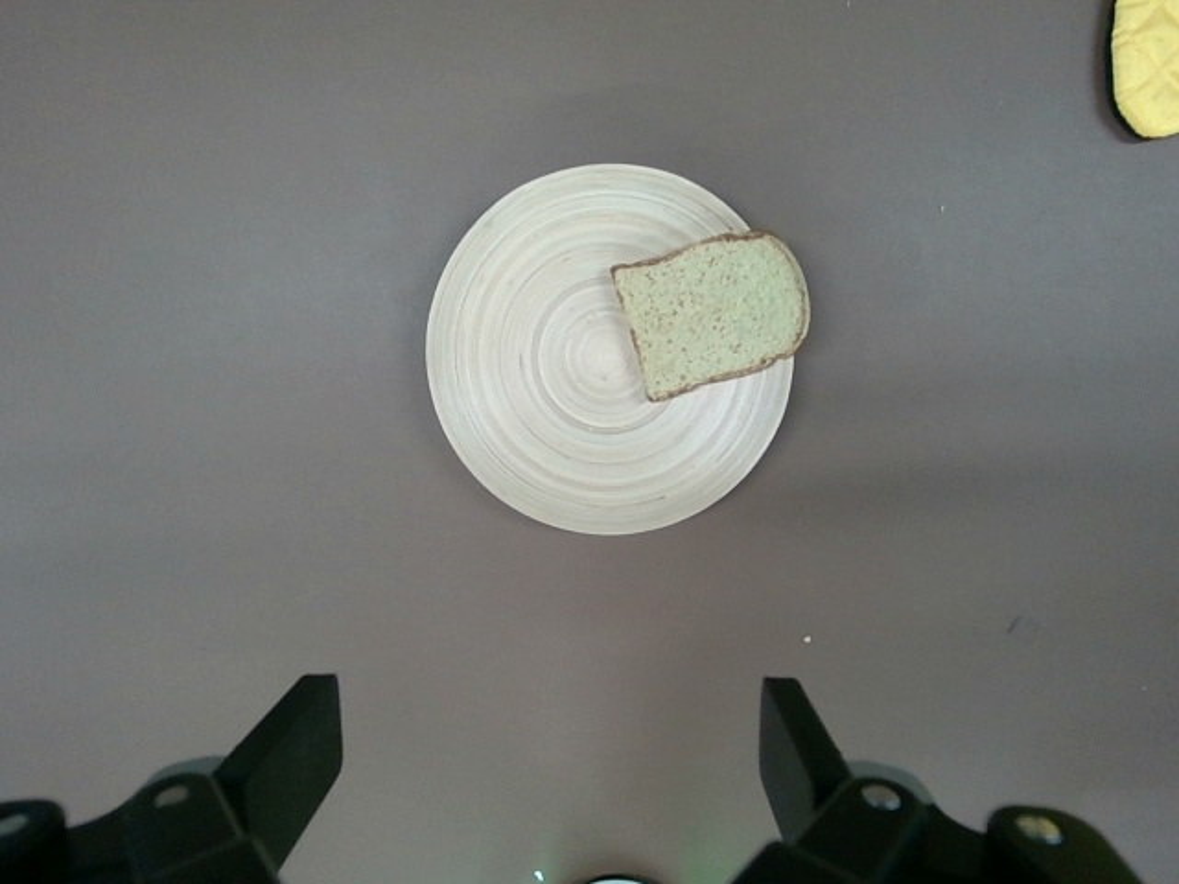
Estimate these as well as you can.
The bread near [719, 308] is roughly 14.0 cm across.
The camera's distance to the bread near [719, 308] comes out to 56.4 cm.
The distance between the lens and the plate is 62.1 cm.
